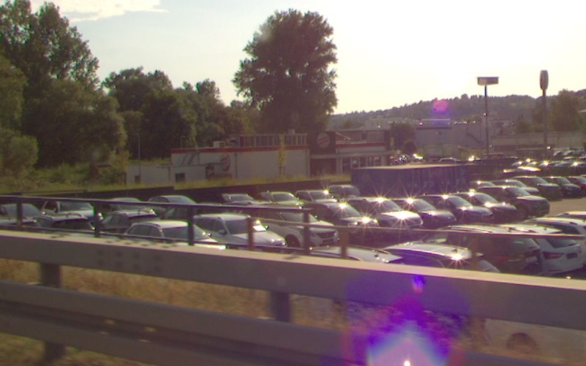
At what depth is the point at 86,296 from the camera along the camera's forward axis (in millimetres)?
7525

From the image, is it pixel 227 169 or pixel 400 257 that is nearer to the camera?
pixel 400 257

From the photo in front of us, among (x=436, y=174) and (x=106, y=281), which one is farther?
(x=436, y=174)

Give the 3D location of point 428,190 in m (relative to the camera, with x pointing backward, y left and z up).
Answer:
(-41.76, -8.00, -0.42)

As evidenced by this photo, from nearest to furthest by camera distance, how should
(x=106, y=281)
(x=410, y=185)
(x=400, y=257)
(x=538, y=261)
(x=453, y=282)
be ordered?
(x=106, y=281) < (x=453, y=282) < (x=400, y=257) < (x=538, y=261) < (x=410, y=185)

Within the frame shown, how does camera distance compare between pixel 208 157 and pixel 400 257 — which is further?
pixel 208 157

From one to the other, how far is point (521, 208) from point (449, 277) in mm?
21625

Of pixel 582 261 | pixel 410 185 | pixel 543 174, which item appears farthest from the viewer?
pixel 543 174

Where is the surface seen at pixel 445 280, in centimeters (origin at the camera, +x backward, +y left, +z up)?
(-1542, -331, -204)

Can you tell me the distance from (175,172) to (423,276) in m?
62.3

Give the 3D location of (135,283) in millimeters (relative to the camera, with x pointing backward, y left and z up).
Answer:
(-4251, 848, -534)

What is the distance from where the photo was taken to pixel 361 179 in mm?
45267

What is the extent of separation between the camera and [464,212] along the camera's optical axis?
31.8 meters

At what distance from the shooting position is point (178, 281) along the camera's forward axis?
4.03m

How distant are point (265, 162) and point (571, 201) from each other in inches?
1540

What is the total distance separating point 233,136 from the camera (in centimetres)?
8209

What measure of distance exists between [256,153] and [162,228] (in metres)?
55.7

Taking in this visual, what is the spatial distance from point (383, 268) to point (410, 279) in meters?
0.64

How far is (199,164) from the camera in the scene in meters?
78.0

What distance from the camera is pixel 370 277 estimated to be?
571 inches

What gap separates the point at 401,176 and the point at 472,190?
23.5ft

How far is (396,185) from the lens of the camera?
4172cm

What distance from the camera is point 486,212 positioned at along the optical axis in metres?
31.8
